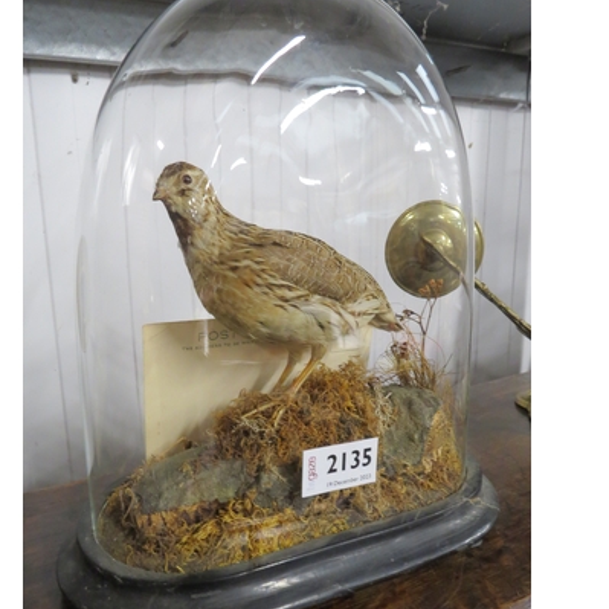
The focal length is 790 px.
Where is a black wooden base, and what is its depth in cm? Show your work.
Position in the image: (269, 574)
Edge pixels: (77, 608), (492, 525)
Size in the image = sqrt((492 - 77)**2 + (608 - 525)**2) = 423 px
Physical size ~ 24.3 cm
Depth = focal length * physical size / size in the image = 790 * 24.3 / 423 = 45.4 cm
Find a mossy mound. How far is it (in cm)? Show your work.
Position in the image: (266, 473)
Edge pixels: (98, 534), (449, 418)
Size in the image = sqrt((449 - 98)**2 + (534 - 418)**2) = 370 px
Physical size ~ 21.6 cm
Depth = focal length * physical size / size in the image = 790 * 21.6 / 370 = 46.1 cm
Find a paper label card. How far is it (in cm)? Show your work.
Position in the image: (209, 374)
Edge pixels: (145, 396), (368, 328)
Size in the image = sqrt((368 - 145)**2 + (396 - 328)**2) = 233 px
Physical size ~ 14.1 cm
Depth = focal length * physical size / size in the image = 790 * 14.1 / 233 = 47.8 cm
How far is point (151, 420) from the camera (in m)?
0.476
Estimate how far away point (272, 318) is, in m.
0.461
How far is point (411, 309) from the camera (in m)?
0.542
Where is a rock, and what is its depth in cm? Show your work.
Position in the image: (190, 480)
Edge pixels: (135, 489), (244, 472)
Size in the image = sqrt((244 - 135)**2 + (489 - 472)**2) = 110 px
Physical size ~ 6.3 cm
Depth = focal length * physical size / size in the image = 790 * 6.3 / 110 = 45.2 cm
